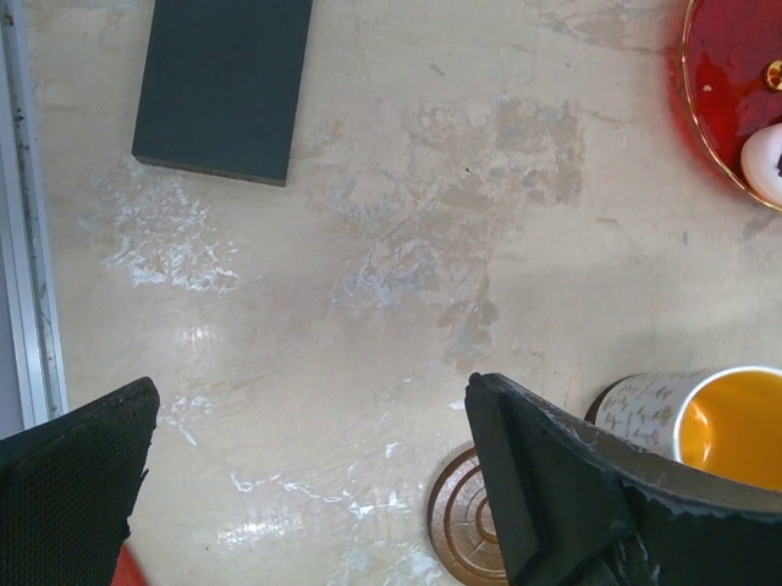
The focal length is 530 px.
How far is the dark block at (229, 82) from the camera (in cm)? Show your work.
Physical size ≈ 9.8 cm
Edge pixels: (145, 70), (297, 93)
Apparent size = √((297 - 145)² + (93 - 70)²) = 154 px
Distance from the camera = focal length · physical size / apparent size = 530 · 9.8 / 154 = 33.7 cm
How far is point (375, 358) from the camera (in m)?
0.38
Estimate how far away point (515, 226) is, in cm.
39.5
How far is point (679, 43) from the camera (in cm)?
41.5
